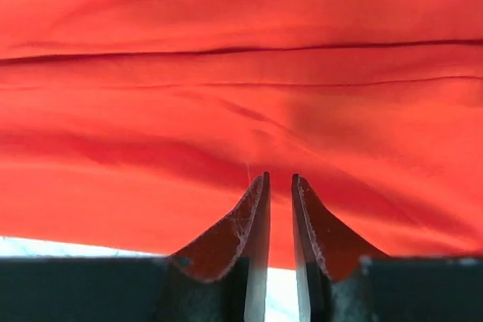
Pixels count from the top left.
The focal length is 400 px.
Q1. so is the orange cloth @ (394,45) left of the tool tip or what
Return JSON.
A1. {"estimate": false}

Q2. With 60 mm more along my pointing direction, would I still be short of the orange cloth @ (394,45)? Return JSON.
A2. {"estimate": false}

